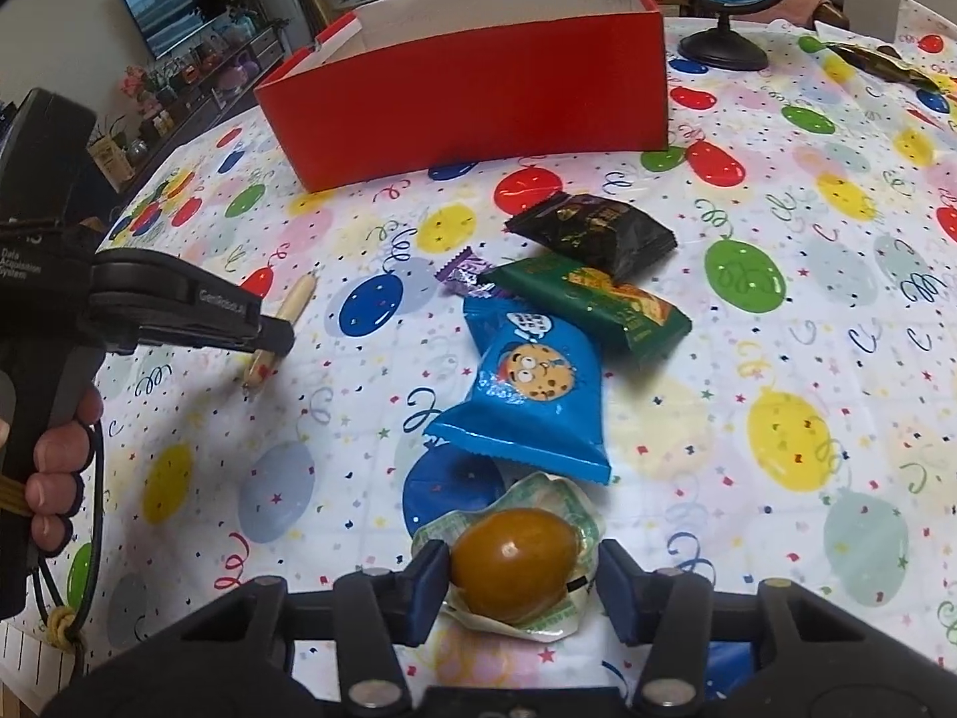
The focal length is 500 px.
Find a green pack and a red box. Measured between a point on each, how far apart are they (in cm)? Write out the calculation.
Green pack: pixel (625, 317), depth ~ 19.5 cm
Red box: pixel (469, 70), depth ~ 24.4 cm
Difference in the image plane ~ 19.0 cm
Depth difference = 24.4 - 19.5 = 4.9 cm
Straight-line distance = sqrt(difference in the image plane**2 + depth difference**2) = sqrt(19.0**2 + 4.9**2) = 19.6 cm
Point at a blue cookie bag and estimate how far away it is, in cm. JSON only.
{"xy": [532, 405], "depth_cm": 17.6}
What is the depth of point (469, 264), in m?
0.248
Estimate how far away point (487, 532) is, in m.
0.135
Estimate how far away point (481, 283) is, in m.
0.230
